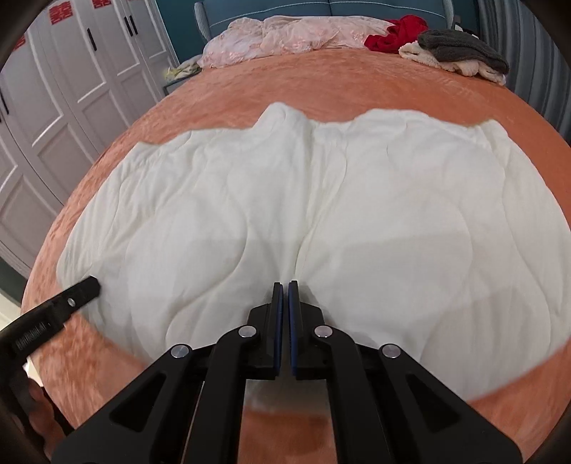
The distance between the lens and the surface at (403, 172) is 136 mm.
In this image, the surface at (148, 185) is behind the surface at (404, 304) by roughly 88 mm.
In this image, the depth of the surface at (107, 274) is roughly 130 mm.
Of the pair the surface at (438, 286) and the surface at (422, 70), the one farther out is the surface at (422, 70).
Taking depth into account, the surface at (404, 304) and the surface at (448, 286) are 27 mm apart.
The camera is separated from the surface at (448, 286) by 85 mm.
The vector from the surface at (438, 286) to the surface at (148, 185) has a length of 236 mm.
